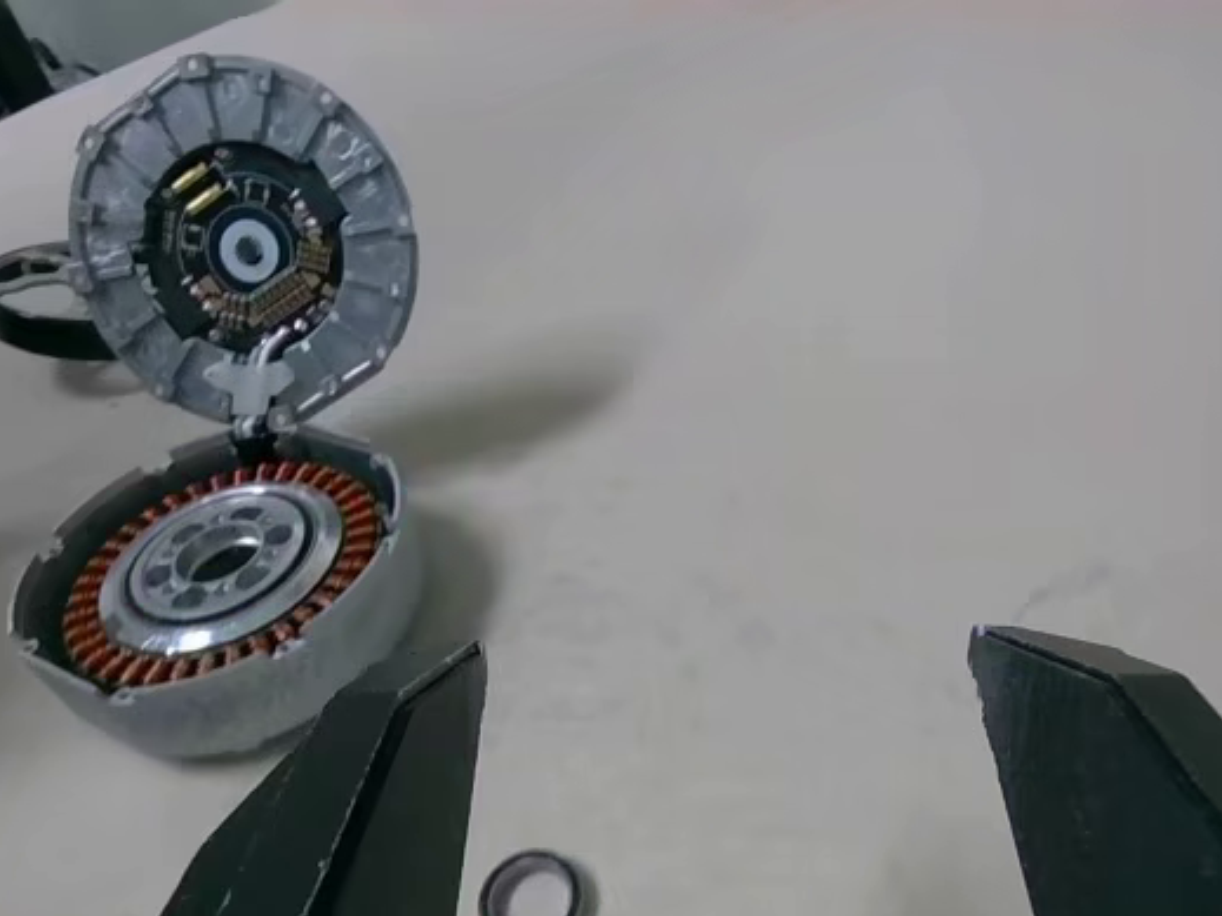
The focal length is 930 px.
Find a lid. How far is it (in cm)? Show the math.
Location: (243, 246)
Edges: (134, 98), (355, 388)
Apparent size = √((355 - 134)² + (388 - 98)²) = 365 px
Real size ≈ 8.8 cm
Depth = focal length · real size / apparent size = 930 · 8.8 / 365 = 22.4 cm
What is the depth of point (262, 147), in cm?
23.5
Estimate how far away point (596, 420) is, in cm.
27.7
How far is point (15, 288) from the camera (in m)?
0.343
